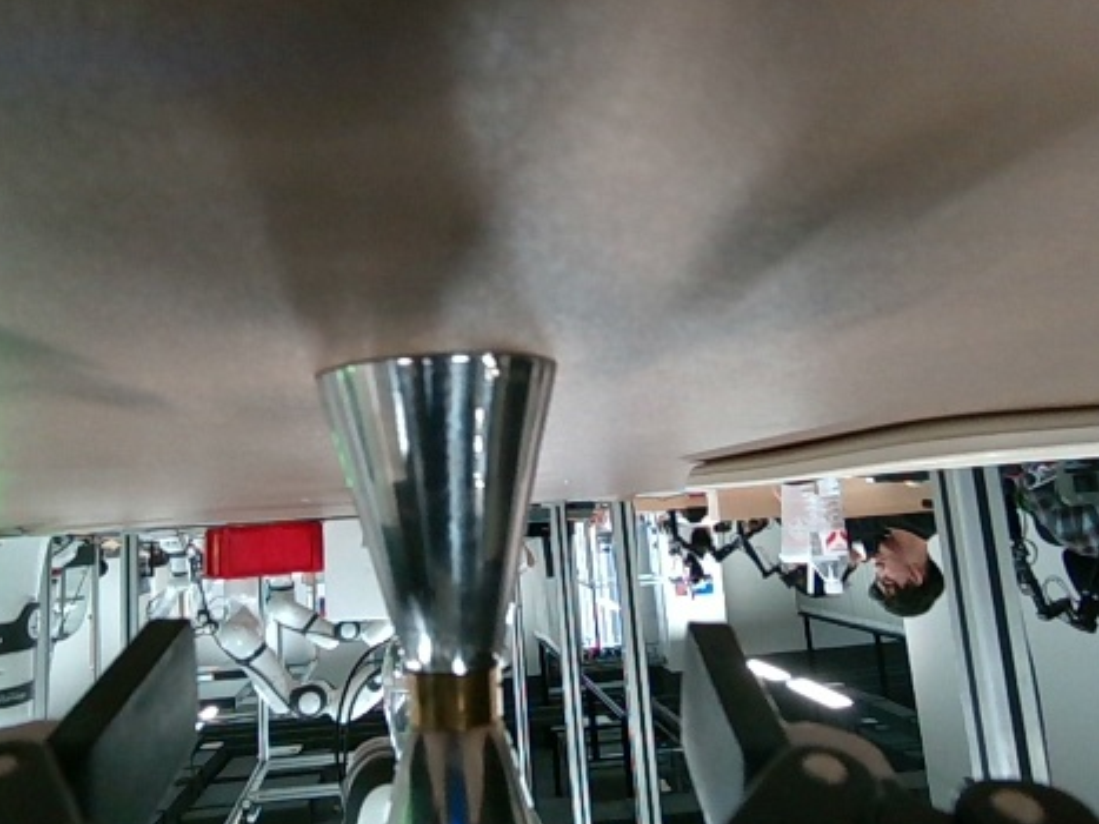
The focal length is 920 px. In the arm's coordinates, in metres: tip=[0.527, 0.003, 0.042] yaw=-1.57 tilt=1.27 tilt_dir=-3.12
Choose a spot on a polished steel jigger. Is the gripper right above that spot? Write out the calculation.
Polished steel jigger: pixel (434, 432)
Spot straight below the gripper: (421, 444)
Gap right in the picture ≈ 0.004 m
Gap up in the picture ≈ 0.033 m
Picture right, in the arm's axes = (cos(yaw), sin(yaw)) = (cos(-1.57), sin(-1.57)) = (0.001, -1.000)
Picture up, in the arm's axes = (-sin(yaw), cos(yaw)) = (1.000, 0.001)
Move = gap right × picture right + gap up × picture up = 0.004 × (0.001, -1.000) + 0.033 × (1.000, 0.001) = (0.033, -0.004) m
New position = tip + move = (0.527, 0.003) + (0.033, -0.004) = (0.560, -0.001) m
Distance to move = √(0.033² + (-0.004)²) = 0.033 m
Lined up (within 0.02 m)? 0.033 ≥ 0.02, so no
